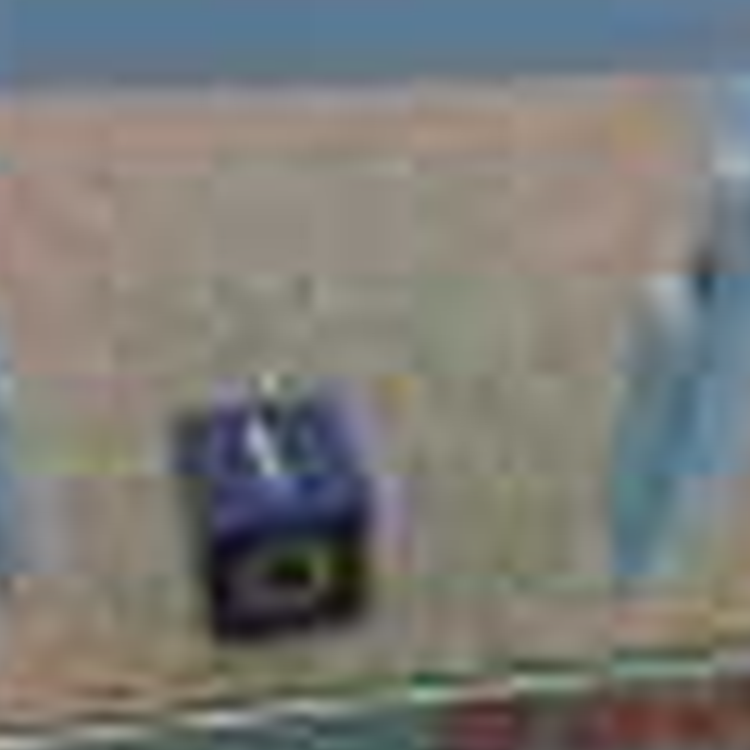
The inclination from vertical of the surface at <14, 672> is 90°.
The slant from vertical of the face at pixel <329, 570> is 2°.
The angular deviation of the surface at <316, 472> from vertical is 89°.
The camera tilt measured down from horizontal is 42°.
